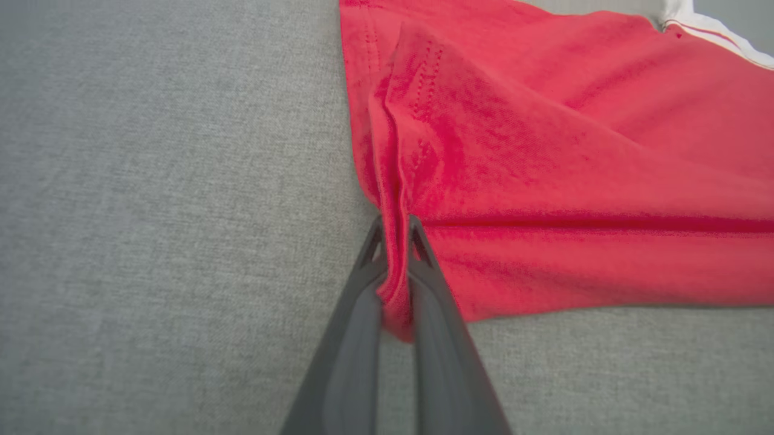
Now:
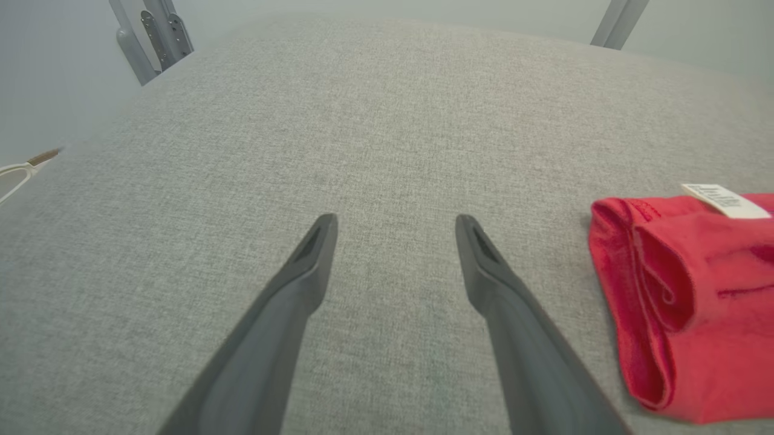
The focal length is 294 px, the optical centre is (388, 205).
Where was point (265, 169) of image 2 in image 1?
[155, 75]
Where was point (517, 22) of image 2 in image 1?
out of view
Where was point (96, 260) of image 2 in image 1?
out of view
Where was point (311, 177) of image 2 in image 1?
[213, 83]
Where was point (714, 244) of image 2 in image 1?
moved
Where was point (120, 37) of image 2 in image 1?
out of view
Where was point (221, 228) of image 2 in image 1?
[95, 142]
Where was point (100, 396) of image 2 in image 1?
out of view
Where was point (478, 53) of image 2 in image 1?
out of view
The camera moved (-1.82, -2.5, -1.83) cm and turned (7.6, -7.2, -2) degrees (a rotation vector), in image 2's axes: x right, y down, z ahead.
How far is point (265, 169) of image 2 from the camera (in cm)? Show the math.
Match in image 1: (155, 75)
Lens distortion: too large to triangulate
Estimated depth ≈ 17.5 cm
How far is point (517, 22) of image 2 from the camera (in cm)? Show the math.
Match in image 1: out of view, so can't triangulate
Estimated depth ≈ 61.5 cm
